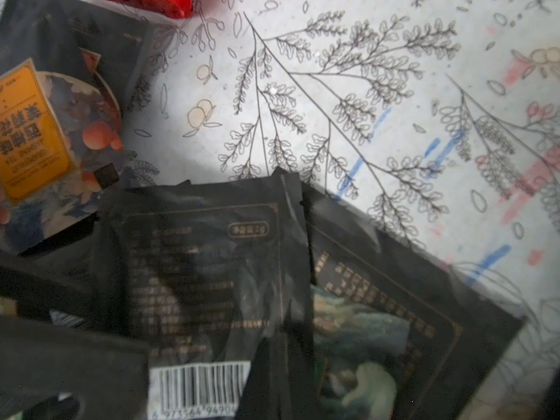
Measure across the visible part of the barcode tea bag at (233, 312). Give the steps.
Actual span ≈ 7.0 cm
Opposite edges: (124, 322), (311, 305)
Span in pixels = √((311 − 124)² + (322 − 305)²) = 188 px
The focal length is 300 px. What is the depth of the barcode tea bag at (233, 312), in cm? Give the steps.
Depth = focal length × actual span ÷ span in pixels = 300 × 7.0 ÷ 188 = 11.2 cm
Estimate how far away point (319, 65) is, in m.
0.12
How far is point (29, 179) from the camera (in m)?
0.13
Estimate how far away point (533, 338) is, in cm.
8.7
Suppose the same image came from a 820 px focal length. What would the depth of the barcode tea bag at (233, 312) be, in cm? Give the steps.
Depth = focal length × actual span ÷ span in pixels = 820 × 7.0 ÷ 188 = 30.5 cm
